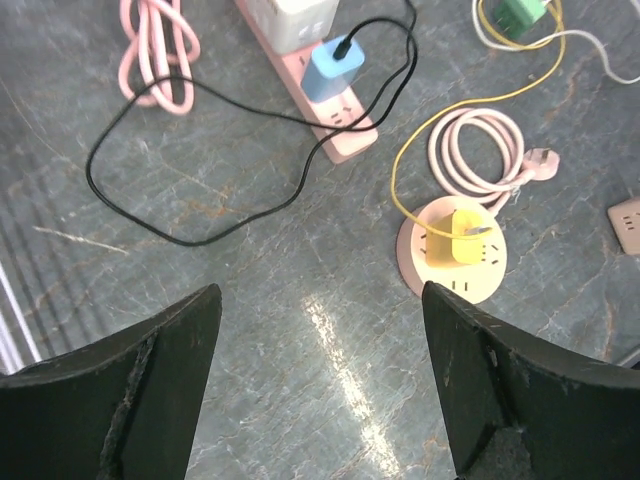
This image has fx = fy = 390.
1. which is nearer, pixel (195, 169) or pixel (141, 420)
Pixel (141, 420) is nearer the lens.
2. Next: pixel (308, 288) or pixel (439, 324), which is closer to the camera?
Pixel (439, 324) is closest.
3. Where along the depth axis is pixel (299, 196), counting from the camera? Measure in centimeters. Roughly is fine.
Somewhere near 35 centimeters.
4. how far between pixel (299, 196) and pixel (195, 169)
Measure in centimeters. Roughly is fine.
Around 9 centimeters, point to point.
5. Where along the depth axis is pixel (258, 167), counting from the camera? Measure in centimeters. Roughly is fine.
Estimated at 34 centimeters.
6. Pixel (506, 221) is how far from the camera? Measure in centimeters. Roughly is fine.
The depth is 41 centimeters.
